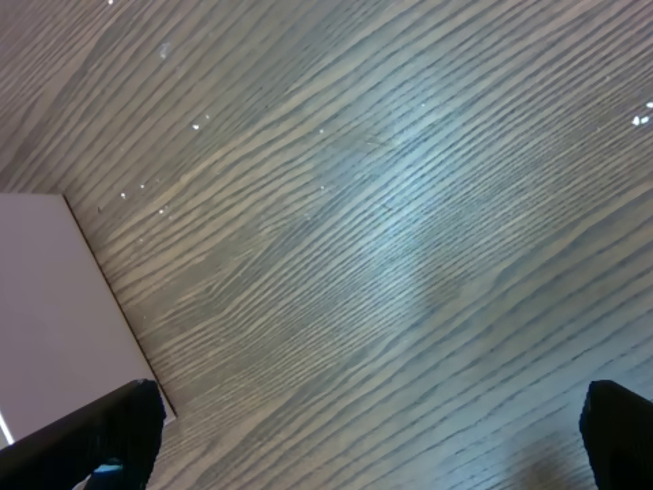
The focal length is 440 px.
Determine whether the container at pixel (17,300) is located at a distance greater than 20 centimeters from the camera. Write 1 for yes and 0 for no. 1
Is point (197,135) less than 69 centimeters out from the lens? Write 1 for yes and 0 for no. 1
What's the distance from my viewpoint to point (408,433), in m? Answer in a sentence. In this image, the depth of point (408,433) is roughly 0.273 meters.
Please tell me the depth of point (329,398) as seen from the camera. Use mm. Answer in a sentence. The z-distance from the camera to point (329,398) is 289 millimeters.
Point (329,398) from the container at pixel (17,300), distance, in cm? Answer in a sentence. From point (329,398) to the container at pixel (17,300) it is 19.5 centimeters.
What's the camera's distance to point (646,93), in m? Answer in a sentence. Along the camera's viewing axis, point (646,93) is 0.215 meters out.
